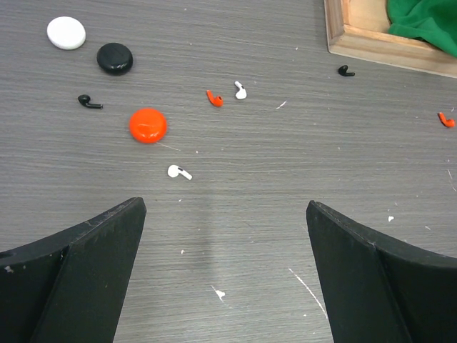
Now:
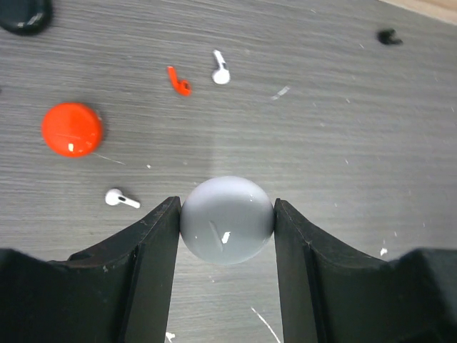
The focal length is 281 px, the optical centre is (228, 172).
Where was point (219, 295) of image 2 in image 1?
[259, 255]
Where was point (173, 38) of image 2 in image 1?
[208, 77]
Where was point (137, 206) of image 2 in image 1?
[190, 178]
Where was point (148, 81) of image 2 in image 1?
[194, 99]
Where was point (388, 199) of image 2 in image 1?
[379, 175]
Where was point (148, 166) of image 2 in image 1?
[197, 151]
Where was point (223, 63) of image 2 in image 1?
[241, 87]
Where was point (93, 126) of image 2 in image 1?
[162, 121]
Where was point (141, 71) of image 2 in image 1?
[189, 94]
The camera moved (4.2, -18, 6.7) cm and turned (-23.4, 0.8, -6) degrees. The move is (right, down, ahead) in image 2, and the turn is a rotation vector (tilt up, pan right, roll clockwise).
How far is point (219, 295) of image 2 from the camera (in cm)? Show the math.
In image 1: (259, 255)
Lens distortion: small
With the camera's turn undone = (259, 255) rotated by (23.4, -0.8, 6) degrees = (251, 140)
Shift in y = 140 - 295 = -155 px
Pixels from centre = 140 - 172 = -32 px
Depth = (focal length · move down - pixels from centre · move ahead) / shift = (281 · (-18) - (-32) · 6.7) / (-155) = (-5058 - (-214.4)) / (-155) = -4843.6 / (-155) = 31.2 cm
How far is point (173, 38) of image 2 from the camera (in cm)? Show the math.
In image 1: (208, 77)
Lens distortion: small
With the camera's turn undone = (208, 77) rotated by (23.4, -0.8, 6) degrees = (218, -84)
Shift in y = -84 - 38 = -122 px
Pixels from centre = -84 - 172 = -256 px
Depth = (focal length · move down - pixels from centre · move ahead) / shift = (281 · (-18) - (-256) · 6.7) / (-122) = (-5058 - (-1715.2)) / (-122) = -3342.8 / (-122) = 27.4 cm
